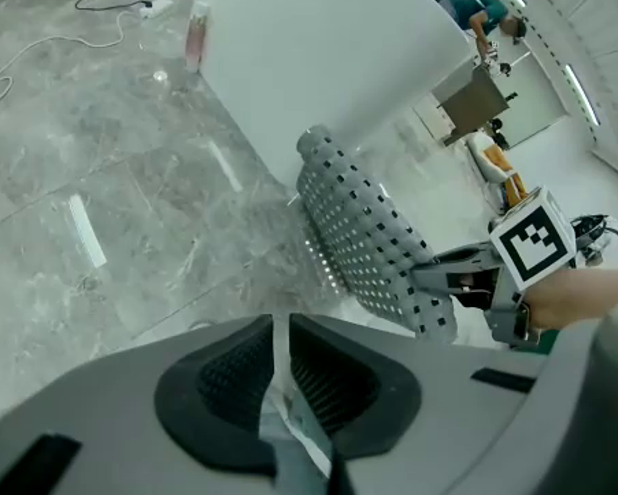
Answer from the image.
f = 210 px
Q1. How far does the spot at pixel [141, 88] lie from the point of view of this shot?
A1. About 409 mm

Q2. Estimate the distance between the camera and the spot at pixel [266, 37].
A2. About 340 mm

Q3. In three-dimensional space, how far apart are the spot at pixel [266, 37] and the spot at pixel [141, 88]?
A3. About 448 mm

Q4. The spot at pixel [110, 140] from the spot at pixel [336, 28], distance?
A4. About 622 mm

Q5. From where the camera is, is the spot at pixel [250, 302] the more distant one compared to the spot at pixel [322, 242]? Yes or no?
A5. No

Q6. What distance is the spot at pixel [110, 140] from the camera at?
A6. About 356 mm

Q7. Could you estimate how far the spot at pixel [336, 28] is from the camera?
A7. About 262 mm

